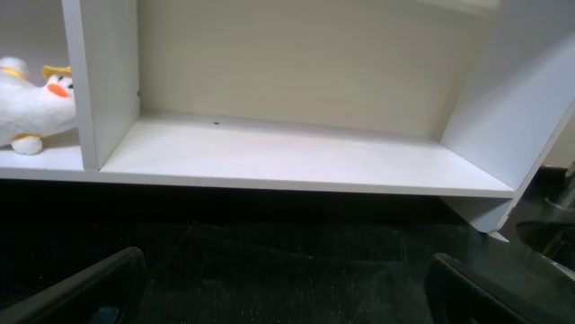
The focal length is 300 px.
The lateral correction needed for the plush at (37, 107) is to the left.
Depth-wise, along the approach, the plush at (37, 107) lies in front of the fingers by 202 mm.
